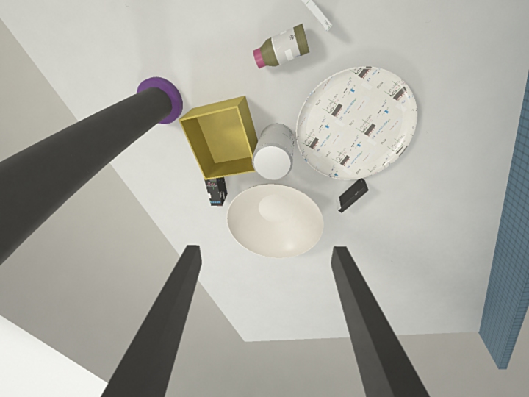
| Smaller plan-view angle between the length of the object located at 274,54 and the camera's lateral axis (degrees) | 21 |
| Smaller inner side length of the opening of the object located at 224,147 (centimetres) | 11.1 |
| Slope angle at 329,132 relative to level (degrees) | 0 |
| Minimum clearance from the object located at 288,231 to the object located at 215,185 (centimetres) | 1.9 |
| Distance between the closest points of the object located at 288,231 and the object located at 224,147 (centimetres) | 3.8 |
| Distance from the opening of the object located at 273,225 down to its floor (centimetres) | 6.2 |
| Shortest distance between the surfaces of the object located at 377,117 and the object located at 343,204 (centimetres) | 0.8 |
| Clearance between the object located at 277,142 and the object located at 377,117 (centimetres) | 0.5 |
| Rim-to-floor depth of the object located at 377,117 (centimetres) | 1.3 |
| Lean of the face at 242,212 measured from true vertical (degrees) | 51 |
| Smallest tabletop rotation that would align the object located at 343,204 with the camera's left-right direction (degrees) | 57 |
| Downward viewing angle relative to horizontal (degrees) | 54 |
